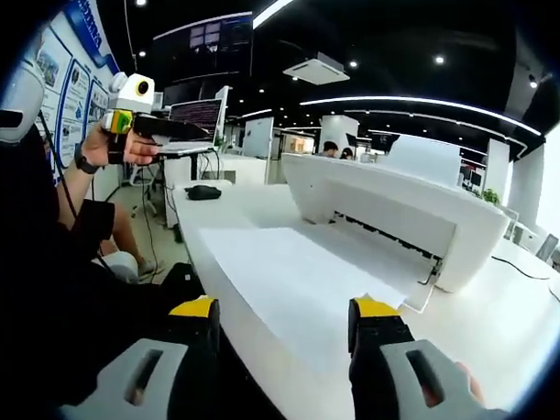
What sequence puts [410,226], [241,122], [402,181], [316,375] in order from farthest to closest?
[241,122]
[410,226]
[402,181]
[316,375]

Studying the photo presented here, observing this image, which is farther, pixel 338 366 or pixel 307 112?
pixel 307 112

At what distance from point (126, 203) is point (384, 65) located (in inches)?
202.64

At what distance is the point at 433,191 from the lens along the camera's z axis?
16.8cm

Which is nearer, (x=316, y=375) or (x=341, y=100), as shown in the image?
(x=316, y=375)

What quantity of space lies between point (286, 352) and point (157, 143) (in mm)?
334

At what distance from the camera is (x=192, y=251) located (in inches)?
10.44

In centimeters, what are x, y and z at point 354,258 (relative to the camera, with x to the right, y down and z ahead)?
(11.0, 7.1, 26.5)

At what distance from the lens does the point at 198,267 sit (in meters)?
0.232

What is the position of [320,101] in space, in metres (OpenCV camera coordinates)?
(1.047, -2.861, 4.434)

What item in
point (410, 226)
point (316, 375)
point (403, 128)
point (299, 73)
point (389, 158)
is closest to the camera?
point (316, 375)

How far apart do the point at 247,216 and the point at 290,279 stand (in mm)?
274

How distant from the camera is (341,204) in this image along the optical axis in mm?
373

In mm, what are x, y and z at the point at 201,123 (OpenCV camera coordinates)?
(-387, -426, 827)

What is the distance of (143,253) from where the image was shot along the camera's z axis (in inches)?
54.07

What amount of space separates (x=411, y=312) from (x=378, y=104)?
5308 mm

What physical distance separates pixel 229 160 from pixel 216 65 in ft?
4.622

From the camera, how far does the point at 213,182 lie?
74.7cm

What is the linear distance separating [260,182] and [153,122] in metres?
2.157

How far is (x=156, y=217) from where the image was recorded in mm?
2106

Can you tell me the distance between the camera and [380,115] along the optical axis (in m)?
4.230

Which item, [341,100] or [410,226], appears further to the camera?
[341,100]

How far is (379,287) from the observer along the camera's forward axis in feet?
0.556
